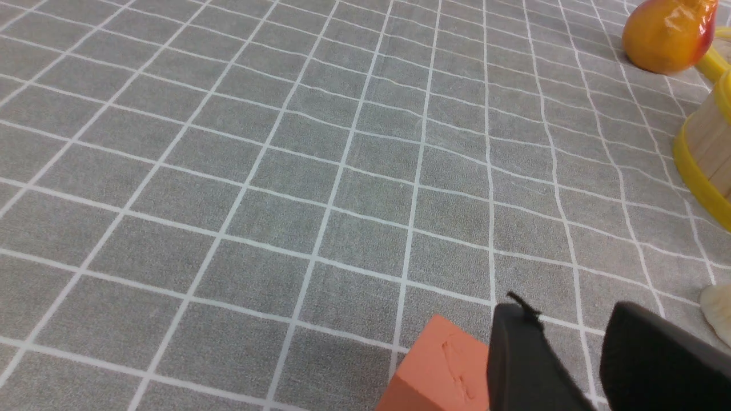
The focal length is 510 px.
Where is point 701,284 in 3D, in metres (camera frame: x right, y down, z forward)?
(0.205, 0.045, 0.320)

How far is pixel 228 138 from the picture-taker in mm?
310

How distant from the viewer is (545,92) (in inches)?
17.61

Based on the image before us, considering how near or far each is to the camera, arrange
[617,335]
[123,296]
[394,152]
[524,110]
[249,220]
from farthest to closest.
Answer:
[524,110], [394,152], [249,220], [123,296], [617,335]

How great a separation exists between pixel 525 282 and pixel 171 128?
222 mm

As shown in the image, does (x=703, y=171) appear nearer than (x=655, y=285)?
No

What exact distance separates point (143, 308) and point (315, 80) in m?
0.21

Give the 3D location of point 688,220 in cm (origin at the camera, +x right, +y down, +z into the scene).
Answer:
(22.4, 0.6, 36.4)

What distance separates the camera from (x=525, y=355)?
0.09m

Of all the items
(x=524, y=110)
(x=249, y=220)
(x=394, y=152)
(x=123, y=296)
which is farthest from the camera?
(x=524, y=110)

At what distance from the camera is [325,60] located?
398 millimetres

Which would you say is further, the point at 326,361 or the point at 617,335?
the point at 326,361

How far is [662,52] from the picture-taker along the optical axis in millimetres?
503

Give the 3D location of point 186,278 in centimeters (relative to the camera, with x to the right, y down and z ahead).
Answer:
(-8.5, 3.1, 23.9)

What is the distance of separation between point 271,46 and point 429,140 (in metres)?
0.14

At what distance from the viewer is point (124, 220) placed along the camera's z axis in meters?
0.25

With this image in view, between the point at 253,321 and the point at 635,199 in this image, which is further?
the point at 635,199

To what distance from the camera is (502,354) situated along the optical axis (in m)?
0.10

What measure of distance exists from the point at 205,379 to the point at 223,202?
0.322ft

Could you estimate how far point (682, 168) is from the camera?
40.5cm

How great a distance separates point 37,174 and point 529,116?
335mm

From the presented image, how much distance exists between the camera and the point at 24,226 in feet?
0.78

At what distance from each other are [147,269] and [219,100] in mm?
138
